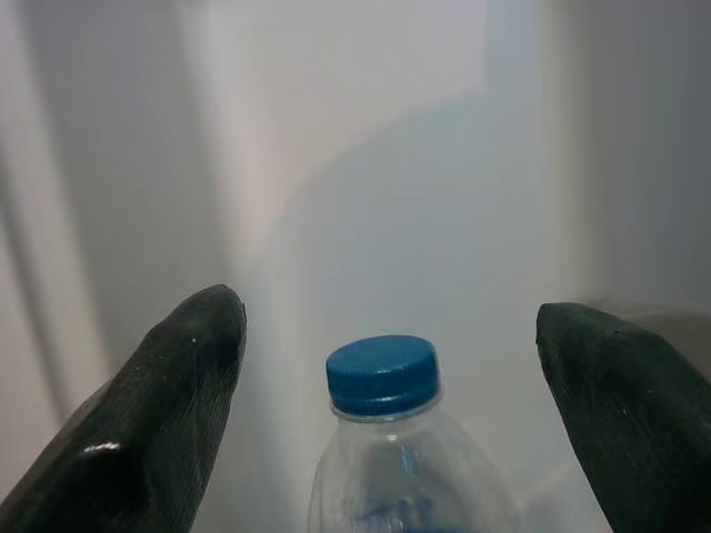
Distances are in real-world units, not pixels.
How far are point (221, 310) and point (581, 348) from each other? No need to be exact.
about 3 inches
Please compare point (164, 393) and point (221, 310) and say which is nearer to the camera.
point (164, 393)
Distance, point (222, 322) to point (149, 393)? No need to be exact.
about 1 inch
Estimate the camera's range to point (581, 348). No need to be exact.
about 3 inches
